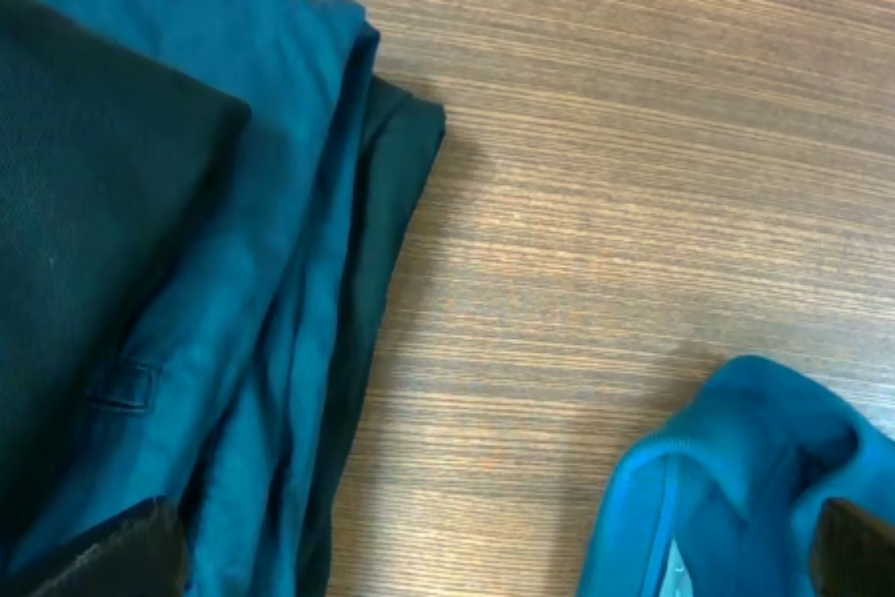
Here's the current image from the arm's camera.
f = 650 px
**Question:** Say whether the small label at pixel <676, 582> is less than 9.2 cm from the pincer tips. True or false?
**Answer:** false

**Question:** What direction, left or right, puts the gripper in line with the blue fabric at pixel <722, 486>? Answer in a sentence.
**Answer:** For alignment with the blue fabric at pixel <722, 486>, the direction of travel is right.

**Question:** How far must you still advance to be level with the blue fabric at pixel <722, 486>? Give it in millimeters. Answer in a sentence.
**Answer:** In the pointing direction, the distance still to close between the jaws and the blue fabric at pixel <722, 486> is 126 mm.

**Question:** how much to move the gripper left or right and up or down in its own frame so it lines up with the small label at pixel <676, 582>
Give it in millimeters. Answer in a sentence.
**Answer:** To line the gripper up with the small label at pixel <676, 582> in its own frame, it should move 73 mm right and 152 mm down.

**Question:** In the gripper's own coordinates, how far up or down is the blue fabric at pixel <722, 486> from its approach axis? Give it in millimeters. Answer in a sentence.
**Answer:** The up/down offset of the blue fabric at pixel <722, 486> from the tool axis, in the gripper frame, is 105 mm down.

